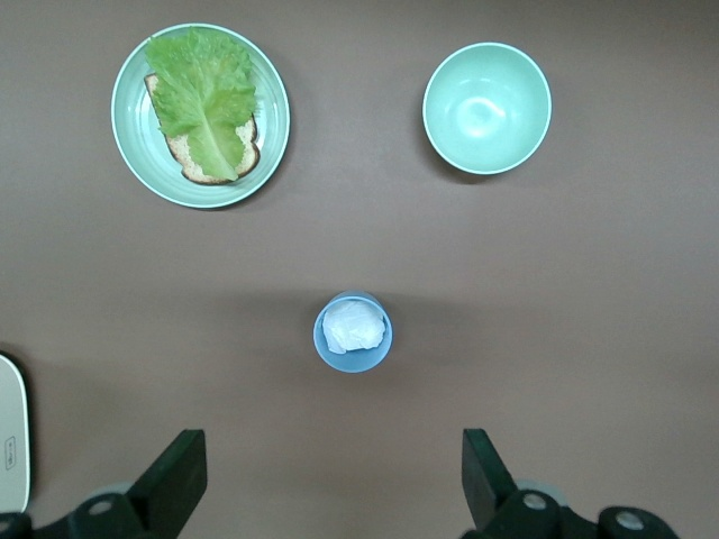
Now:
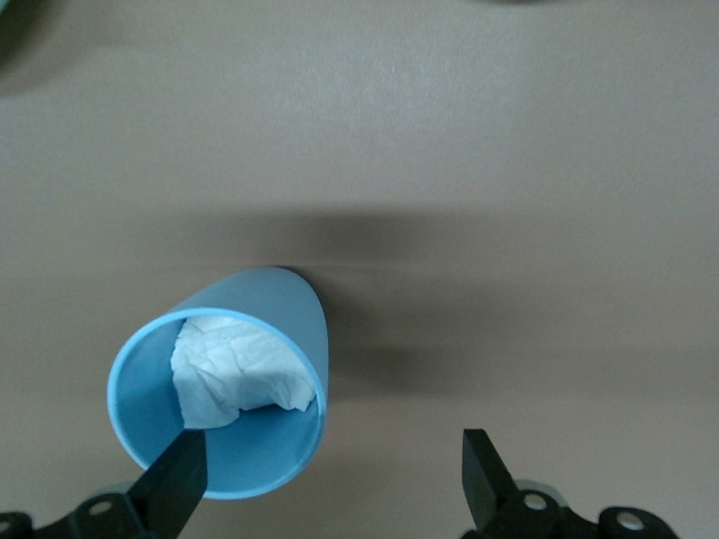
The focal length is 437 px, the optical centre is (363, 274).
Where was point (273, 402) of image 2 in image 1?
[361, 346]
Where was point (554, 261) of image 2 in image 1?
[486, 294]
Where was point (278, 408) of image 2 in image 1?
[364, 349]
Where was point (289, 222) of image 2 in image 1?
[364, 271]
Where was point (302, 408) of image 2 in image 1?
[376, 345]
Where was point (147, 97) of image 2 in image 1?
[308, 213]
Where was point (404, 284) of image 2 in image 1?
[416, 302]
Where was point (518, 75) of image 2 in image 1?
[468, 212]
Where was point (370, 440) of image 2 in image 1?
[395, 383]
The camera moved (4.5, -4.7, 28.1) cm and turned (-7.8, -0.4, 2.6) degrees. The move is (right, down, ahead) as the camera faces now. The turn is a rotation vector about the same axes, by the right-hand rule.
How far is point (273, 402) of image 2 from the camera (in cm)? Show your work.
Same point in image 1: (361, 346)
Lens distortion: small
Without the rotation = (361, 346) rotated by (7.8, 0.4, -2.6) degrees = (366, 286)
Parallax in y = 286 − 402 = -116 px
Pixels from centre = 286 − 274 = 12 px
Depth = (focal length × move down − pixels from centre × move ahead) / parallax = (437 × (-4.7) − 12 × 28.1) / (-116) = (-2053.9 − 337.2) / (-116) = -2391.1 / (-116) = 20.6 cm
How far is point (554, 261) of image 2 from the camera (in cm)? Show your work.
Same point in image 1: (486, 294)
Lens distortion: small
Without the rotation = (486, 294) rotated by (7.8, 0.4, -2.6) degrees = (489, 229)
Parallax in x = 489 − 554 = -65 px
Pixels from centre = 489 − 363 = 126 px
Depth = (focal length × move right − pixels from centre × move ahead) / parallax = (437 × 4.5 − 126 × 28.1) / (-65) = (1966.5 − 3540.6) / (-65) = -1574.1 / (-65) = 24.2 cm
